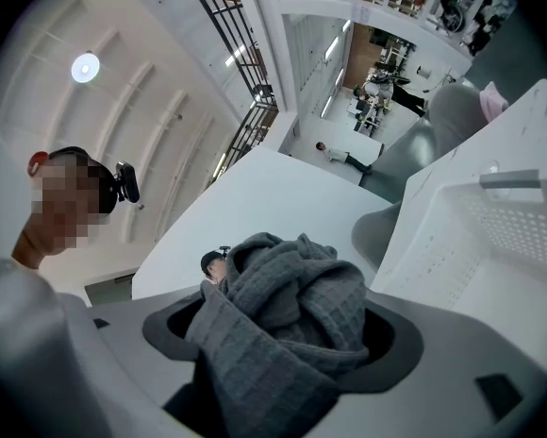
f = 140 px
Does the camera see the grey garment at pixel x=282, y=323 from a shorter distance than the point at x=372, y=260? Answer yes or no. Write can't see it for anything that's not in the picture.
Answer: Yes.
